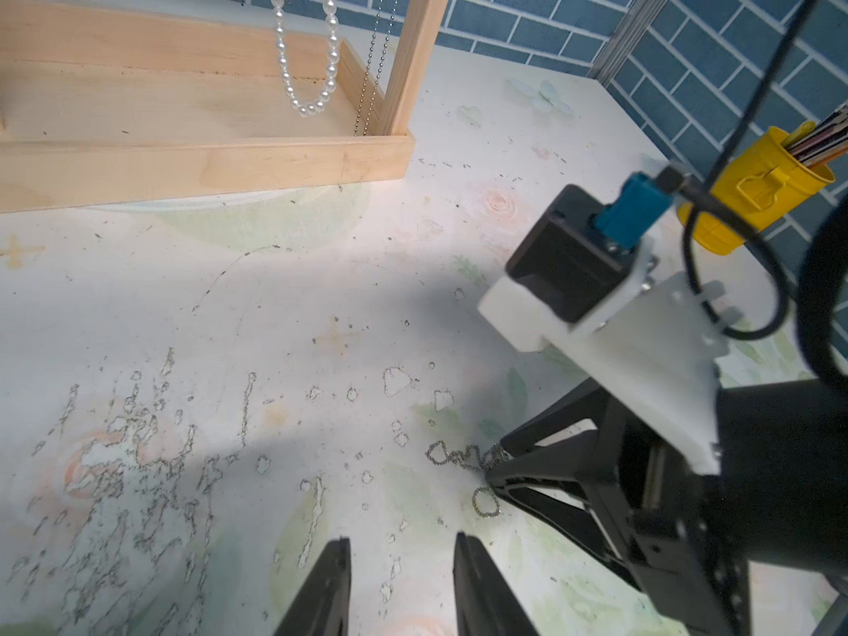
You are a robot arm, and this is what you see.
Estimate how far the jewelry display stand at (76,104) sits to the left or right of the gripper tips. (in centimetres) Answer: Left by 23 cm
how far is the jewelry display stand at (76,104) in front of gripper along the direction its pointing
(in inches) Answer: About 9 in
